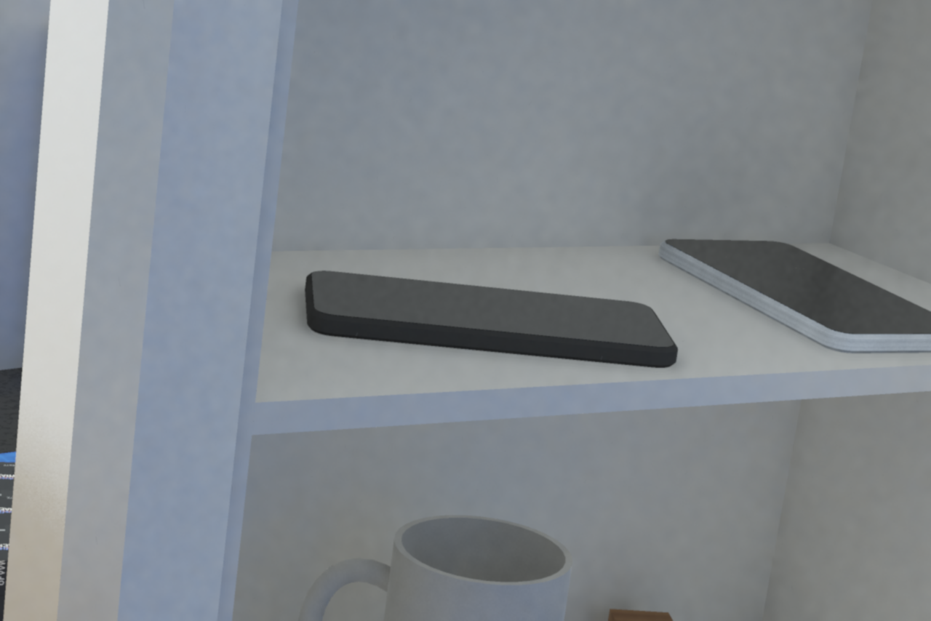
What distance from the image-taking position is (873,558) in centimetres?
103.5

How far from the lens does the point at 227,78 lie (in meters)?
0.551

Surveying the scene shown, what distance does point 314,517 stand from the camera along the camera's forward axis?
3.100ft

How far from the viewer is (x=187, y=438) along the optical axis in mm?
568

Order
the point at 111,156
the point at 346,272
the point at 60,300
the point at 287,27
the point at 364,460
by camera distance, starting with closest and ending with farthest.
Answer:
the point at 111,156
the point at 287,27
the point at 60,300
the point at 346,272
the point at 364,460

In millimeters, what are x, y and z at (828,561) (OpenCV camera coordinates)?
(184, 127, 1063)

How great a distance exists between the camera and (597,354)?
0.791 metres

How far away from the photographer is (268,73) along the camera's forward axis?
64.5 cm

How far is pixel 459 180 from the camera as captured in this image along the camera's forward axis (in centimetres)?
93.2

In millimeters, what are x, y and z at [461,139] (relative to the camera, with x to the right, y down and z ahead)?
(-2, -75, 927)

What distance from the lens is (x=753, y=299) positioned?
90.2 cm

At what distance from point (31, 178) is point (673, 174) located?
3.329 meters

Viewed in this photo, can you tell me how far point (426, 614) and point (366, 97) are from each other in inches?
8.69

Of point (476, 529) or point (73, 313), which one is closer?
point (73, 313)

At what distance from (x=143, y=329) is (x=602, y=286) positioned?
0.461 m

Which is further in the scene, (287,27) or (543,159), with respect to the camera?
(543,159)

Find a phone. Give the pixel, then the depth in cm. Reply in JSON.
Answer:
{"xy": [806, 294], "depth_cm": 90.7}

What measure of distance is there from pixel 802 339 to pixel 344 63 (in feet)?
0.733
